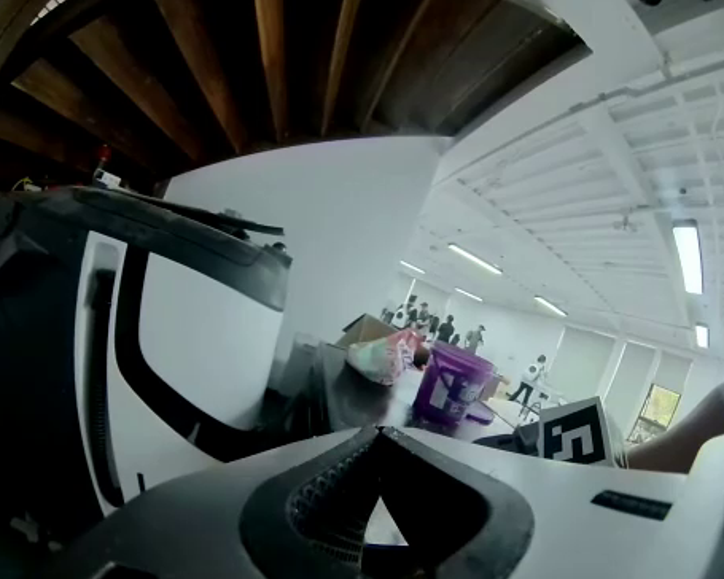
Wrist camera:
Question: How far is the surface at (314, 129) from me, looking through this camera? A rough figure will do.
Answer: Approximately 1.4 m.

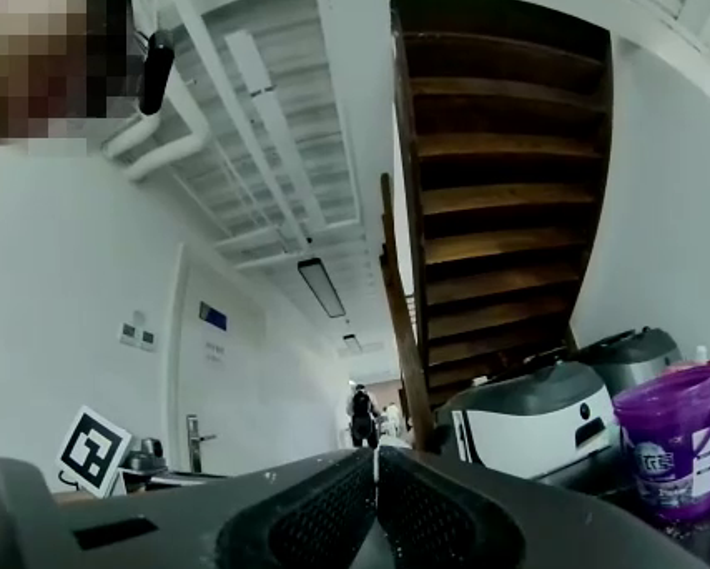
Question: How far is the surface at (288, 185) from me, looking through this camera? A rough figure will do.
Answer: Approximately 1.7 m.

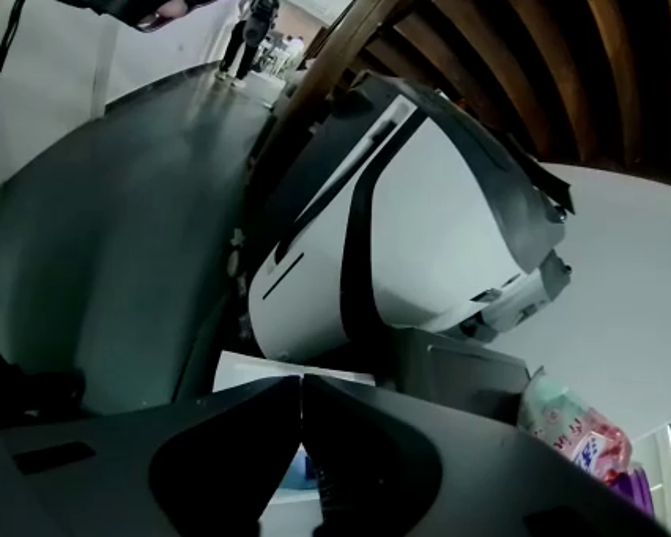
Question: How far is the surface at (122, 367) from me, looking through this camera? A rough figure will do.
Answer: Approximately 0.6 m.

